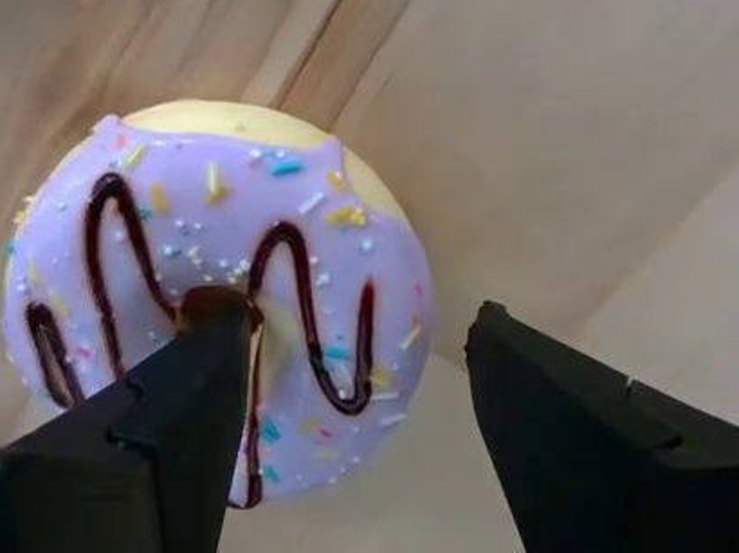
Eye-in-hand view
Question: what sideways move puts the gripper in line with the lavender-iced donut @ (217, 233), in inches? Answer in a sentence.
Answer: Centering the tool tip on the lavender-iced donut @ (217, 233) calls for a sideways translation of 1.0 inches left.

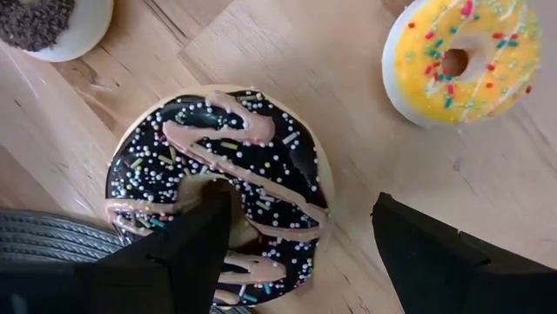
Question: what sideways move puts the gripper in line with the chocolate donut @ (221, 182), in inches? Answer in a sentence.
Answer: Centering the tool tip on the chocolate donut @ (221, 182) calls for a sideways translation of 1.2 inches left.

